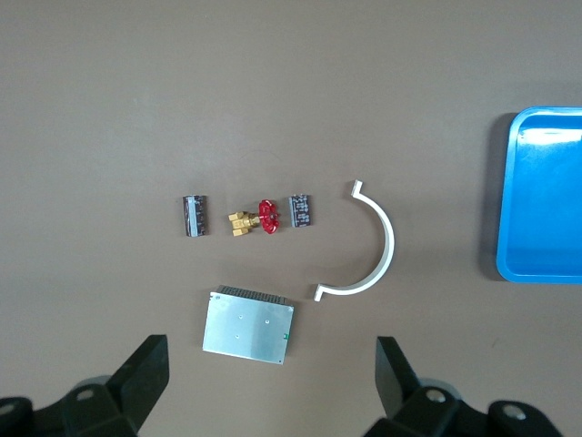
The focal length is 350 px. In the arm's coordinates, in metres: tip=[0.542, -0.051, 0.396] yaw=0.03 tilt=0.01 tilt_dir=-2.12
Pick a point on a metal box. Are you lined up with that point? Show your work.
Metal box: pixel (246, 325)
Spot straight below the gripper: (289, 236)
Offset right in the image ≈ -0.068 m
Offset up in the image ≈ -0.131 m
Image right, in the arm's axes = (cos(yaw), sin(yaw)) = (cos(0.03), sin(0.03)) = (1.000, 0.030)
Image up, in the arm's axes = (-sin(yaw), cos(yaw)) = (-0.030, 1.000)
Move = offset right * image right + offset up * image up = -0.068 * (1.000, 0.030) + (-0.131) * (-0.030, 1.000) = (-0.064, -0.133) m
Goal = tip + move = (0.542, -0.051) + (-0.064, -0.133) = (0.478, -0.184) m
Length of the move = sqrt((-0.064)^2 + (-0.133)^2) = 0.148 m
Lined up (within 0.02 m)? 0.148 >= 0.02, so no
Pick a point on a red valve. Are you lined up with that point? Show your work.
Red valve: pixel (257, 218)
Spot straight below the gripper: (289, 236)
Offset right in the image ≈ -0.047 m
Offset up in the image ≈ 0.032 m
Image right, in the arm's axes = (cos(yaw), sin(yaw)) = (cos(0.03), sin(0.03)) = (1.000, 0.030)
Image up, in the arm's axes = (-sin(yaw), cos(yaw)) = (-0.030, 1.000)
Move = offset right * image right + offset up * image up = -0.047 * (1.000, 0.030) + 0.032 * (-0.030, 1.000) = (-0.048, 0.031) m
Goal = tip + move = (0.542, -0.051) + (-0.048, 0.031) = (0.494, -0.020) m
Length of the move = sqrt((-0.048)^2 + 0.031^2) = 0.057 m
Lined up (within 0.02 m)? 0.057 >= 0.02, so no
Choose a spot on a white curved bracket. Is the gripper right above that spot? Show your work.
White curved bracket: pixel (382, 265)
Spot straight below the gripper: (289, 236)
Offset right in the image ≈ 0.144 m
Offset up in the image ≈ -0.045 m
Image right, in the arm's axes = (cos(yaw), sin(yaw)) = (cos(0.03), sin(0.03)) = (1.000, 0.030)
Image up, in the arm's axes = (-sin(yaw), cos(yaw)) = (-0.030, 1.000)
Move = offset right * image right + offset up * image up = 0.144 * (1.000, 0.030) + (-0.045) * (-0.030, 1.000) = (0.145, -0.041) m
Goal = tip + move = (0.542, -0.051) + (0.145, -0.041) = (0.687, -0.092) m
Length of the move = sqrt(0.145^2 + (-0.041)^2) = 0.151 m
Lined up (within 0.02 m)? 0.151 >= 0.02, so no
